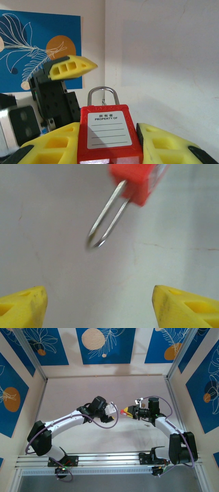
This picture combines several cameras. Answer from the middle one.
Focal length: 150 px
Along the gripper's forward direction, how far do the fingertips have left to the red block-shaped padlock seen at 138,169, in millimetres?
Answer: 9 millimetres
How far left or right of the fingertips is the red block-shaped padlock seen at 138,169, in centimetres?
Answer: Right: 1.8 centimetres
